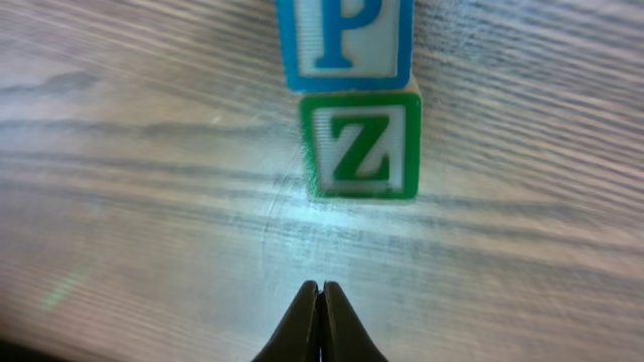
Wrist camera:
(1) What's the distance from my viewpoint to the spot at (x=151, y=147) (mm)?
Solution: Approximately 132 mm.
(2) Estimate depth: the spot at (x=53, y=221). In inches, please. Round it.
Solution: The spot at (x=53, y=221) sits about 6 in away.
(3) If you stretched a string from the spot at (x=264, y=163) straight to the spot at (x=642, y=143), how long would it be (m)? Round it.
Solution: Roughly 0.12 m in a straight line.
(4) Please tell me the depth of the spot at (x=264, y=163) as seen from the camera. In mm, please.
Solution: 126 mm or so.
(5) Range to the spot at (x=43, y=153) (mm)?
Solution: Somewhere near 144 mm.
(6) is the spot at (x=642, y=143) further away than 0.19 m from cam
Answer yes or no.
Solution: no
